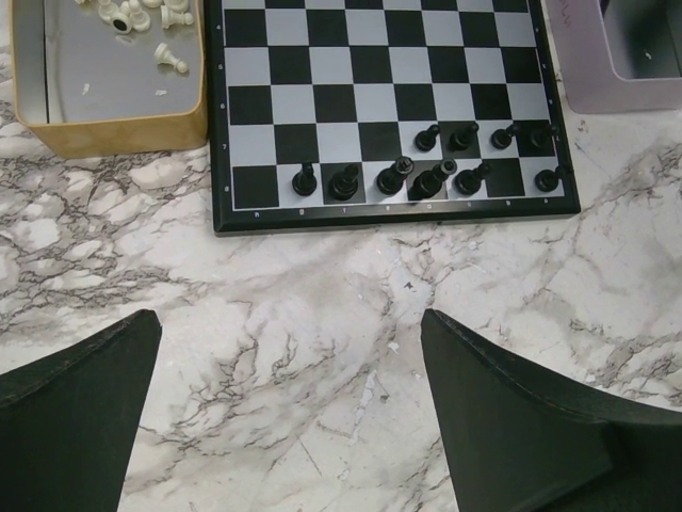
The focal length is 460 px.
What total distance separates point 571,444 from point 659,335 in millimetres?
385

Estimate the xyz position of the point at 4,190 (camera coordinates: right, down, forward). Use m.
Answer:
(-0.238, -0.046, 0.309)

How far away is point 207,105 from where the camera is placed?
12.98 inches

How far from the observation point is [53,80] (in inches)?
12.86

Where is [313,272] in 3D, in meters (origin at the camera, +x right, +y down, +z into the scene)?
(-0.021, 0.012, 0.339)

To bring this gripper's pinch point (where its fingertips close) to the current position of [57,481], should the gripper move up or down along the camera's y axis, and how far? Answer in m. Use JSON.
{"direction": "down", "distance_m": 0.023}

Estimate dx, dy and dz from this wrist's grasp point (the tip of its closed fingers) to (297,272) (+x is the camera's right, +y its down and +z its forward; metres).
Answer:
(-0.015, -0.008, 0.189)

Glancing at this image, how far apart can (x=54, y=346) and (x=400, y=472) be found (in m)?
0.253

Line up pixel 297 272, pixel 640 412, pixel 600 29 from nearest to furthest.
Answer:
pixel 640 412
pixel 297 272
pixel 600 29

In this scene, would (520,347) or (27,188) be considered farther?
(520,347)

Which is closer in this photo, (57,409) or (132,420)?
(57,409)

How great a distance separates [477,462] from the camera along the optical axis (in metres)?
0.103

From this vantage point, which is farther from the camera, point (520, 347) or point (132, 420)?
point (520, 347)

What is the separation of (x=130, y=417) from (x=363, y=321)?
0.758 ft

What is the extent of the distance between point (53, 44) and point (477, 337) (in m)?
0.375

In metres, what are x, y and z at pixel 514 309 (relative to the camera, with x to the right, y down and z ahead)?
(0.132, 0.041, 0.363)

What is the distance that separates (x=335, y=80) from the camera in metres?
0.353

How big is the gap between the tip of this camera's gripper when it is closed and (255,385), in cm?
18.7

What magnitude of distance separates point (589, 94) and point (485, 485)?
0.378 metres

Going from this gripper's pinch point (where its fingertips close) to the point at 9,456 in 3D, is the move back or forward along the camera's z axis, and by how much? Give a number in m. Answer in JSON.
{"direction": "back", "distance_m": 0.078}

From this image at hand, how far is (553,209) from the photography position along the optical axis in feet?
1.203

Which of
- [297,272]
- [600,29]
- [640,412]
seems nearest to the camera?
[640,412]

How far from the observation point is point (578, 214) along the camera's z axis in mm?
388

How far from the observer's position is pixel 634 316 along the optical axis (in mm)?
381

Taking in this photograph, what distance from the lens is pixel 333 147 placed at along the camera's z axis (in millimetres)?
342

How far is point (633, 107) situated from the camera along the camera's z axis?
1.326ft

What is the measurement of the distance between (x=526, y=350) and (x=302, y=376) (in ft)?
0.566
